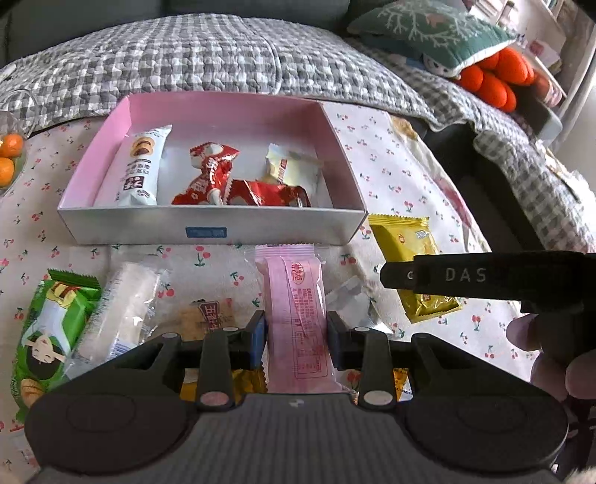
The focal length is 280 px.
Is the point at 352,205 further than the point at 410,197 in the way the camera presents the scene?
No

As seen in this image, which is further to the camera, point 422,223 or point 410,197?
point 410,197

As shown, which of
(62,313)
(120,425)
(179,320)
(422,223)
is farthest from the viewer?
(422,223)

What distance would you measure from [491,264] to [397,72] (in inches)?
26.87

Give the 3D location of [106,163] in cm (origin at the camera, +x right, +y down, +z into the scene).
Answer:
(-19.8, -9.4, 23.0)

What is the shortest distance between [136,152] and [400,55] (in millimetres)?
723

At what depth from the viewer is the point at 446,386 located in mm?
59

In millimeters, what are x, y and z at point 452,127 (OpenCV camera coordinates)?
(336, -268, 479)

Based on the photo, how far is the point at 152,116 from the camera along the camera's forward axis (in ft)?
0.920

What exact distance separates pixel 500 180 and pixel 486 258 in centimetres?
54.7

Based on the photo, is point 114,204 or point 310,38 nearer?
point 114,204

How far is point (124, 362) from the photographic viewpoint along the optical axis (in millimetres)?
70

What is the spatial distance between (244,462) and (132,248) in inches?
8.02

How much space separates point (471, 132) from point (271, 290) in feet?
2.047

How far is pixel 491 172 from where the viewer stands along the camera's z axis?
47.9cm

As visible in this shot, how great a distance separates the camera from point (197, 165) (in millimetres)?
222

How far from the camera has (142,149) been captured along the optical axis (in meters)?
0.220

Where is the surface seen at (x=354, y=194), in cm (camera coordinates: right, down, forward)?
(5.0, -5.0, 22.9)

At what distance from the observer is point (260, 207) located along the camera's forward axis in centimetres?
19.0

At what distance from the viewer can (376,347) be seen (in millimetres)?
87

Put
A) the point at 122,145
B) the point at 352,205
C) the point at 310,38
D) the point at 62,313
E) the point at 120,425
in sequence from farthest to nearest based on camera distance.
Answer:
the point at 310,38
the point at 122,145
the point at 352,205
the point at 62,313
the point at 120,425

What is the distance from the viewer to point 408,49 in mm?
546

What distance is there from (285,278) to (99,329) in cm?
11.7
